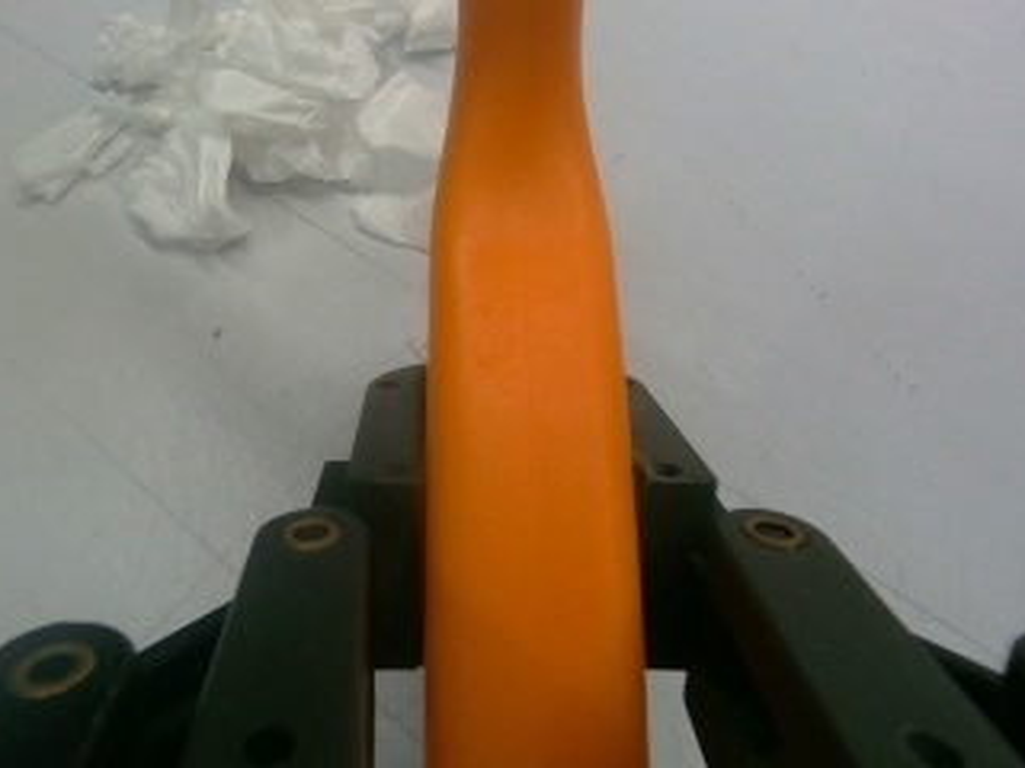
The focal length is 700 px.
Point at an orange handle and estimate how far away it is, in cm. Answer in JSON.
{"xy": [536, 686], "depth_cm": 6.8}
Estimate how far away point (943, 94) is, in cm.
24.2
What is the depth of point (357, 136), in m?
0.218
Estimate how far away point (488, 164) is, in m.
0.087
